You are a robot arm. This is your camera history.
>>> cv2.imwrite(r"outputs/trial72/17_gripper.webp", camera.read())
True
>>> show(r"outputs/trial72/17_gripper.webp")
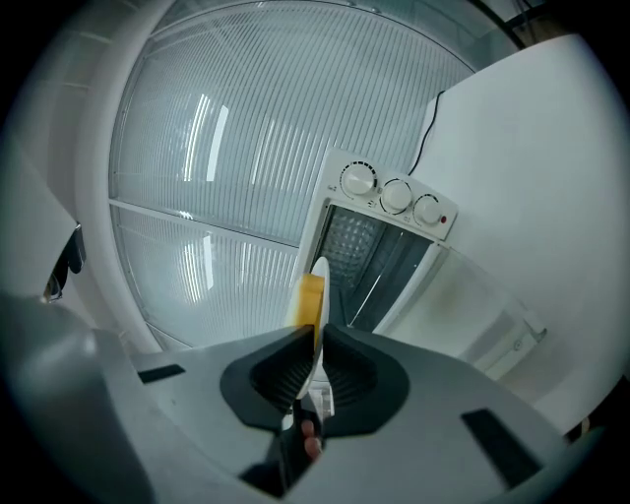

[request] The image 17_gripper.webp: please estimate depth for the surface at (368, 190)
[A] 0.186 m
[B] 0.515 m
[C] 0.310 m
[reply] [A]
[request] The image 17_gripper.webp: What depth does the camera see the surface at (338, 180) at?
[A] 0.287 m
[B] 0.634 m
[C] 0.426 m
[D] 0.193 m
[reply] [D]
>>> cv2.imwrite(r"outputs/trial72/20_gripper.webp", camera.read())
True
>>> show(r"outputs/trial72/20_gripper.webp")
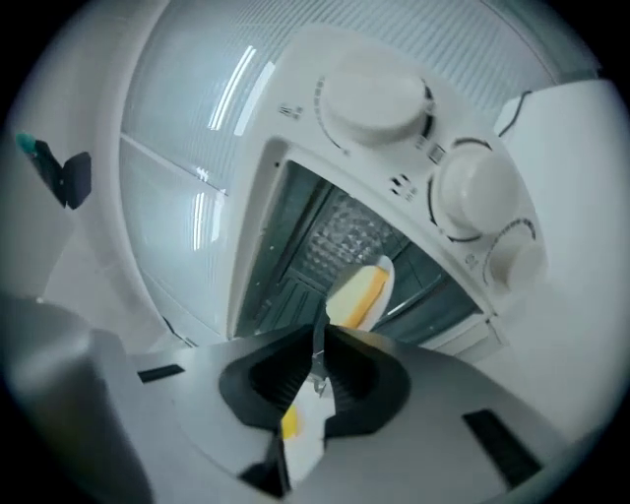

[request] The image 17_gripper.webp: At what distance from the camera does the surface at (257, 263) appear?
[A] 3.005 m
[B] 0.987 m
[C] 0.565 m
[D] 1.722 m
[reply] [C]
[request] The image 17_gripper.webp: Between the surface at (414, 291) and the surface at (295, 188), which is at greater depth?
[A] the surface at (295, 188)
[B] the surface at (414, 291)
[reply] [A]
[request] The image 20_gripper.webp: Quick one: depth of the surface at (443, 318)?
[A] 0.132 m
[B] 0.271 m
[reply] [A]
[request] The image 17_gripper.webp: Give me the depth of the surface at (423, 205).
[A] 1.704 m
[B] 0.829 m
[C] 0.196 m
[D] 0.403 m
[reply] [C]
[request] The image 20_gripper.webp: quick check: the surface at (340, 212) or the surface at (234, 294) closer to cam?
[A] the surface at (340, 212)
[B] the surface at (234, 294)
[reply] [B]
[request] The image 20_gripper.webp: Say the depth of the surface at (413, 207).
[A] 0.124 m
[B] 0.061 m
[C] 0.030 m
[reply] [B]
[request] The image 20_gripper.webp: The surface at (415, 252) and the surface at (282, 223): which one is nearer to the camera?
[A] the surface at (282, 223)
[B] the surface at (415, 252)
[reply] [A]
